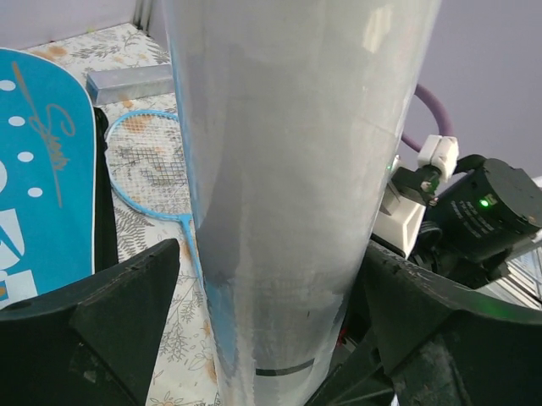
camera depth of the spot at pixel <209, 19> ... 6 cm.
depth to the spot at pixel <231, 156> ... 8 cm.
the spot at pixel <299, 348> camera distance ... 13 cm.
